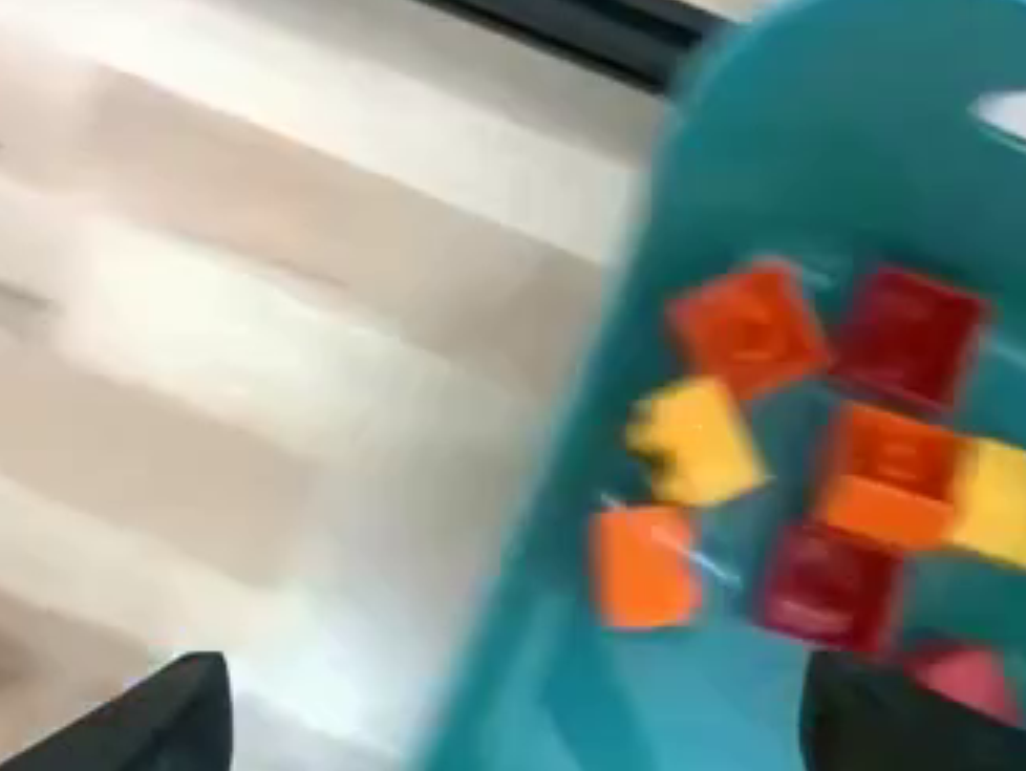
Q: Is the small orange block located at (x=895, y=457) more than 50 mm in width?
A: nope
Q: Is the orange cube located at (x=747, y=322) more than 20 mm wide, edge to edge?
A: yep
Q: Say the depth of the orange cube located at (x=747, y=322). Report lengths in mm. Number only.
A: 286
